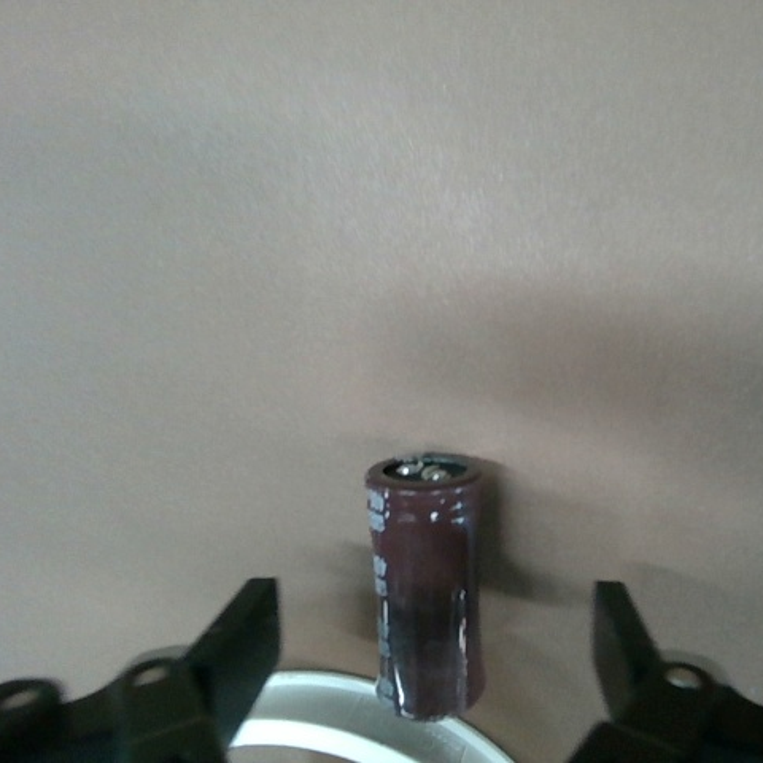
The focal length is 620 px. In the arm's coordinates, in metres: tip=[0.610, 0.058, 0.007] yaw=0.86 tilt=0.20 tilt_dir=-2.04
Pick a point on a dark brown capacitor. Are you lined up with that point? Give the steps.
Dark brown capacitor: at (428, 582)
Spot straight below the gripper: (435, 621)
Gap right in the picture ≈ 0.002 m
Gap up in the picture ≈ 0.018 m
Picture right, in the arm's axes = (cos(yaw), sin(yaw)) = (cos(0.86), sin(0.86)) = (0.652, 0.758)
Picture up, in the arm's axes = (-sin(yaw), cos(yaw)) = (-0.758, 0.652)
Move = gap right × picture right + gap up × picture up = 0.002 × (0.652, 0.758) + 0.018 × (-0.758, 0.652) = (-0.012, 0.013) m
Target = tip + move = (0.610, 0.058) + (-0.012, 0.013) = (0.598, 0.071) m
Length of the move = √((-0.012)² + 0.013²) = 0.018 m
Lined up (within 0.02 m)? 0.018 < 0.02, so yes
